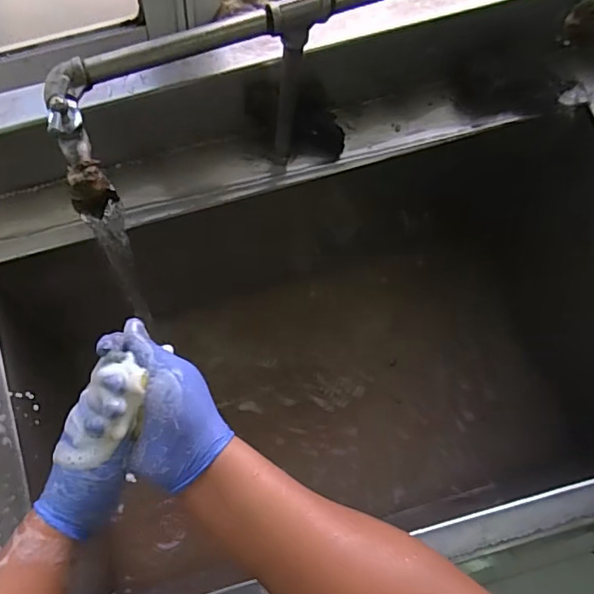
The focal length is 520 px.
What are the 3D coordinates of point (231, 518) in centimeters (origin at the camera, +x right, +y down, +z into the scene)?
(-5.0, 17.0, 37.7)

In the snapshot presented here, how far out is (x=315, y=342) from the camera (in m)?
0.972

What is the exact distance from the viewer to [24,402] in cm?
58.7

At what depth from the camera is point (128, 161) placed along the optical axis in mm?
699

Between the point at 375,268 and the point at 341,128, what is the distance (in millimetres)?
328

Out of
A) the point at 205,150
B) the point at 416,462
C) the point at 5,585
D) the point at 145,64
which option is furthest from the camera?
the point at 416,462

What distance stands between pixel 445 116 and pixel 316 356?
42.2 cm

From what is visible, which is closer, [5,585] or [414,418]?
[5,585]

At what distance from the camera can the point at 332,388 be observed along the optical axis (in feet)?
3.086

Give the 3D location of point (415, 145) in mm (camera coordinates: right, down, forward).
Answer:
(153, -195, 765)

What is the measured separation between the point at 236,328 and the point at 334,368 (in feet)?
0.629

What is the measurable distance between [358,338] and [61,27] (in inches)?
25.84

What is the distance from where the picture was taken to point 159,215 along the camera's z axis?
69.1cm

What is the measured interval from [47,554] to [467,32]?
0.753m

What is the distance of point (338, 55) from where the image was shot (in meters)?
0.734

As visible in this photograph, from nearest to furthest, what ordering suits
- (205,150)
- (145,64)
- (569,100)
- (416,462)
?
(145,64) → (205,150) → (569,100) → (416,462)

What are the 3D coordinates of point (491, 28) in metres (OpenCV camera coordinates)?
(0.228, -0.317, 0.731)

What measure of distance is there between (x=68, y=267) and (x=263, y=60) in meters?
0.342

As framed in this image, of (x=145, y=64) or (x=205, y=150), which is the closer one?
(x=145, y=64)

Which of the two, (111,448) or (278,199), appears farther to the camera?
(278,199)

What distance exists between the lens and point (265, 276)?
0.964m

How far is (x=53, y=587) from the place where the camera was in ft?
1.186

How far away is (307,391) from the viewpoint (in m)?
0.931
